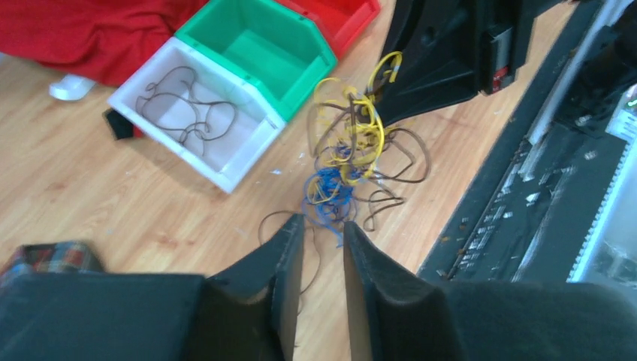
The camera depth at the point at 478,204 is 432 millimeters.
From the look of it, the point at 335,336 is 383 millimeters from the camera.
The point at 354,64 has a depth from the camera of 499 millimeters.
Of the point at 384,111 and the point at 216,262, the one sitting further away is the point at 216,262.
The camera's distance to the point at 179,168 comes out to 450 millimeters.
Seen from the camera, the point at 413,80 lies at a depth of 201 millimeters.
